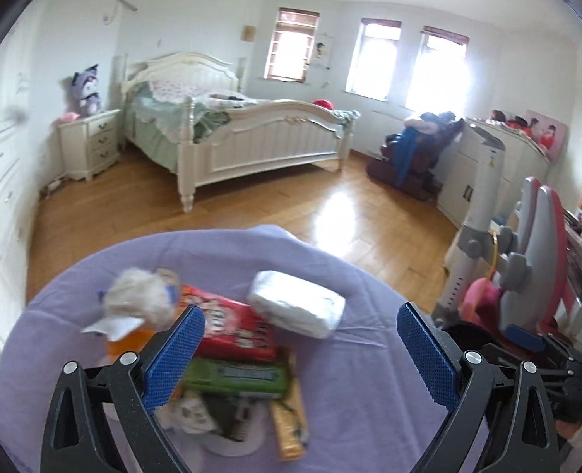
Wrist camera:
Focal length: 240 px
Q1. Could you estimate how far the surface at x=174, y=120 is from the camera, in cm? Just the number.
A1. 117.7

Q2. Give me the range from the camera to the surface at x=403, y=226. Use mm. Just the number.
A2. 1700

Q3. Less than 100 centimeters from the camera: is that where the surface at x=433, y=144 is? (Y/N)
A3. N

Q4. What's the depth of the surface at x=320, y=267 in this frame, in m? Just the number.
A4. 0.305

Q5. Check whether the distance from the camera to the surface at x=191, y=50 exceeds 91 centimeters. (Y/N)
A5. Y

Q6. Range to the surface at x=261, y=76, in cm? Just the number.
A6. 318.8

